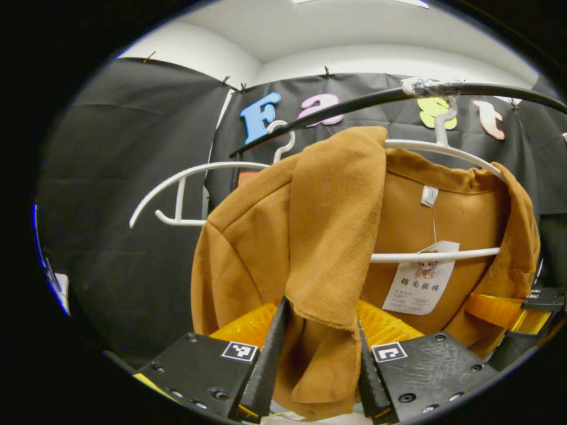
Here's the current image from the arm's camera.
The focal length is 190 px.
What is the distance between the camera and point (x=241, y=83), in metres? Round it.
About 0.92 metres.

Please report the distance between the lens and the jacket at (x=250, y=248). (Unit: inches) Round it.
About 5 inches.

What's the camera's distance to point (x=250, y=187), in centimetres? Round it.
About 12 centimetres.

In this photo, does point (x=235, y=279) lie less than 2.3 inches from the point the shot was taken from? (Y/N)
N.

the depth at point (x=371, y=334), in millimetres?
About 69 millimetres.

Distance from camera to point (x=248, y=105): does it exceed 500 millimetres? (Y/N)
Y.

